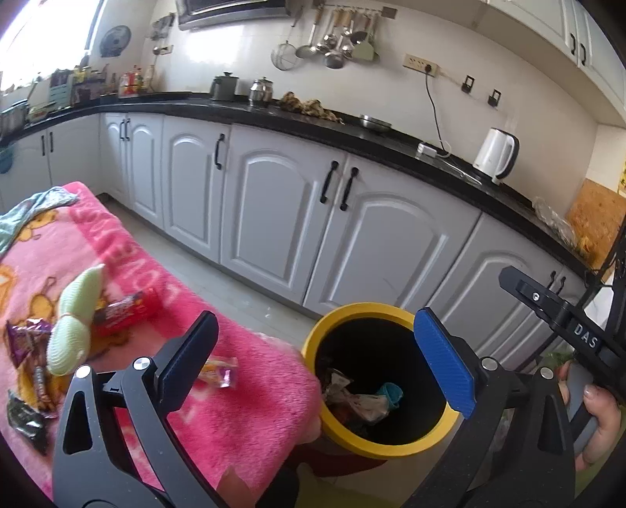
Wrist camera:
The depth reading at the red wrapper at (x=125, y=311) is twenty centimetres.
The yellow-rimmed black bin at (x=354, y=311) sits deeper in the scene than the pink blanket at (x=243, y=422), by twenty-three centimetres.
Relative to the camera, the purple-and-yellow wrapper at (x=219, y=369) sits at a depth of nineteen centimetres.
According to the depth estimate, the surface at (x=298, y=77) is one hundred two centimetres from the camera.
